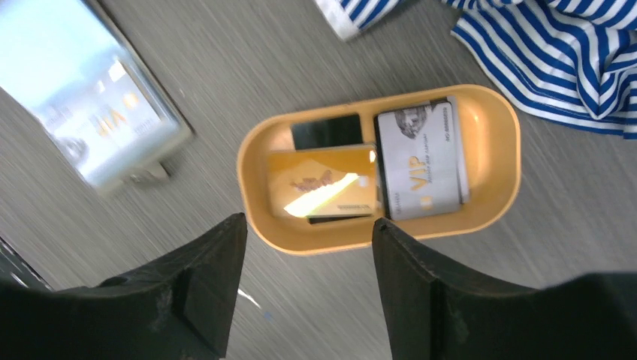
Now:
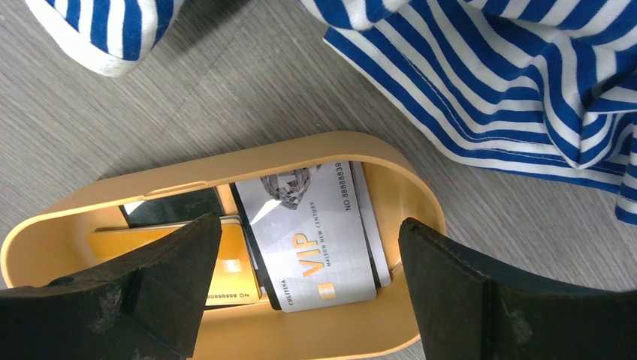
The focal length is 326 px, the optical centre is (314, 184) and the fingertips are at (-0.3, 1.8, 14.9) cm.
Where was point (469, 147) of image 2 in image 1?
[532, 98]
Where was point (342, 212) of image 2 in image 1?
[444, 142]
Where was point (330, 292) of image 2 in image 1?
[428, 204]
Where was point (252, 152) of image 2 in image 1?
[390, 97]
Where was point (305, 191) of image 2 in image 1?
[422, 126]
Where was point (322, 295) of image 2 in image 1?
[422, 206]
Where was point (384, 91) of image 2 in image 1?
[482, 65]
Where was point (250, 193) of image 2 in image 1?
[386, 125]
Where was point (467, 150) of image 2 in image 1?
[531, 101]
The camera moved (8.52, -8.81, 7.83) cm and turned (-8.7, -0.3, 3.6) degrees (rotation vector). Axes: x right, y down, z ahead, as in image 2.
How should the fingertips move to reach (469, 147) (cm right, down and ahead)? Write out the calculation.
In image 1: (532, 98)
Lens distortion: small
Corrected for the turn = (532, 98) rotated by (8.7, 0.3, -3.6) degrees = (539, 27)
Shift in y = 27 − 147 = -120 px
Pixels from centre = 27 − 184 = -157 px
Depth = (focal length × move down − pixels from centre × move ahead) / shift = (326 × (-8.81) − (-157) × 7.83) / (-120) = (-2872.06 − (-1229.31)) / (-120) = -1642.75 / (-120) = 13.7 cm
Right of the camera = (x − centre x) × depth / focal length = (469 − 314) × 13.7 / 326 = 6.5 cm
Down from the camera = (y − centre y) × depth / focal length = (147 − 184) × 13.7 / 326 = -1.6 cm
From the fingertips = (right, down, depth) − fingertips = (6.5, -1.6, 13.7) − (-0.3, 1.8, 14.9) = (6.8, -3.4, -1.2) cm
Is that point where the fingertips would close? no
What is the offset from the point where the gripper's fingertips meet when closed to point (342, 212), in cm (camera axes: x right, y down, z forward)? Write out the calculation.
In image 1: (444, 142)
Lens distortion: small
Corrected for the turn = (444, 142) rotated by (8.7, 0.3, -3.6) degrees = (446, 82)
Shift in y = 82 − 212 = -130 px
Pixels from centre = 82 − 184 = -102 px
Depth = (focal length × move down − pixels from centre × move ahead) / shift = (326 × (-8.81) − (-102) × 7.83) / (-130) = (-2872.06 − (-798.66)) / (-130) = -2073.4 / (-130) = 15.9 cm
Right of the camera = (x − centre x) × depth / focal length = (342 − 314) × 15.9 / 326 = 1.4 cm
Down from the camera = (y − centre y) × depth / focal length = (212 − 184) × 15.9 / 326 = 1.4 cm
From the fingertips = (right, down, depth) − fingertips = (1.4, 1.4, 15.9) − (-0.3, 1.8, 14.9) = (1.7, -0.4, 1.0) cm
Is that point where the fingertips would close? maybe
